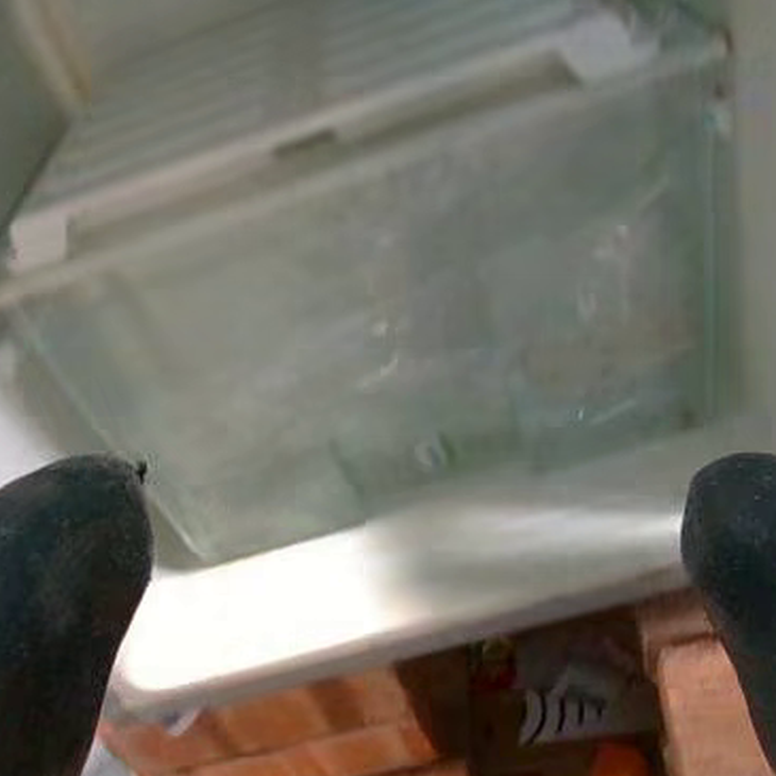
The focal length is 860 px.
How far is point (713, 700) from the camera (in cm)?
45.4
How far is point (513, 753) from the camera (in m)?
0.664
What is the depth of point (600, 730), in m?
0.651
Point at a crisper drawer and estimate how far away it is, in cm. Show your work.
Location: (422, 307)
Endpoints: (80, 406), (710, 230)
Apparent span = sqrt((710 - 80)^2 + (406 - 230)^2) = 654 px
Real span: about 34.6 cm
Distance from the camera = focal length * real span / apparent span = 860 * 34.6 / 654 = 45.5 cm
